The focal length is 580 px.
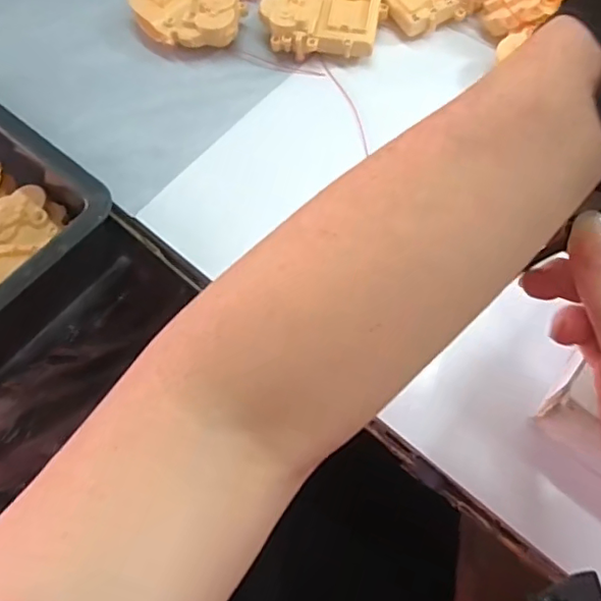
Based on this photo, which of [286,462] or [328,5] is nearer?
[286,462]

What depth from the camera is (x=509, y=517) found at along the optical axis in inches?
13.35

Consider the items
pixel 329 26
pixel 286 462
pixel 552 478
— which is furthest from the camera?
pixel 329 26

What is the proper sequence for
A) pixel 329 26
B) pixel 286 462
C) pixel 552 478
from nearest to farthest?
pixel 286 462
pixel 552 478
pixel 329 26

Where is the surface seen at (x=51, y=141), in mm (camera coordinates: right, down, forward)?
(-187, -122, 440)

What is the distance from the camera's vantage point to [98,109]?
0.465 meters

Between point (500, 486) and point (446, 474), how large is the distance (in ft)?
0.103

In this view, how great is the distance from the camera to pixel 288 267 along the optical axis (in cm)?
16.8

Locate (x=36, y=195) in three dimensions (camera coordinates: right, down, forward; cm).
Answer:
(-21.3, -8.8, 48.0)

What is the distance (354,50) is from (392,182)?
1.071 ft

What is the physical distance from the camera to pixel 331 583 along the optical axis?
48.5 centimetres

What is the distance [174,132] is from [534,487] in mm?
355

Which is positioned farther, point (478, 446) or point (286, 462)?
point (478, 446)

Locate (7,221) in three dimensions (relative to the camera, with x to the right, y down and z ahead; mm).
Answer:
(-227, -64, 466)

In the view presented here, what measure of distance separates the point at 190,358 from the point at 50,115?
0.370m

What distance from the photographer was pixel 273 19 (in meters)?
0.441

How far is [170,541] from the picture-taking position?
6.19 inches

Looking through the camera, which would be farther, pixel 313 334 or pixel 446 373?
pixel 446 373

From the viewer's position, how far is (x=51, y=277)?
402mm

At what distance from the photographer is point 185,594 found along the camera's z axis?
0.166 metres

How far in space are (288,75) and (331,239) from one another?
34.3 centimetres

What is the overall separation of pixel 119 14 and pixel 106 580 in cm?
49.5

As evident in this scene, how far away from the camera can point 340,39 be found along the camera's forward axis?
437 millimetres
